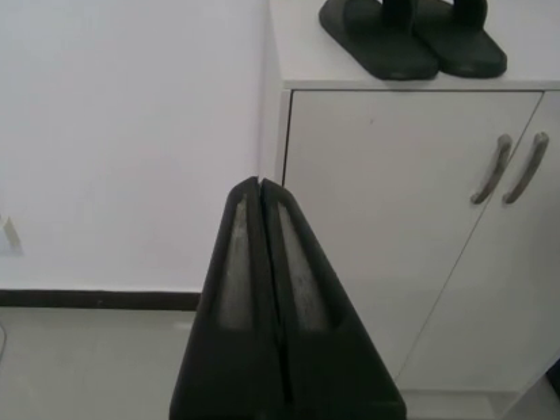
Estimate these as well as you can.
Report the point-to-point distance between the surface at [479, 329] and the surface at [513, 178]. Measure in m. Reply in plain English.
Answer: Best guess: 0.337 m.
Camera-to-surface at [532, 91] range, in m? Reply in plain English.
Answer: About 0.503 m.
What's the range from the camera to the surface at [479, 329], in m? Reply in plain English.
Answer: 0.801 m or so.
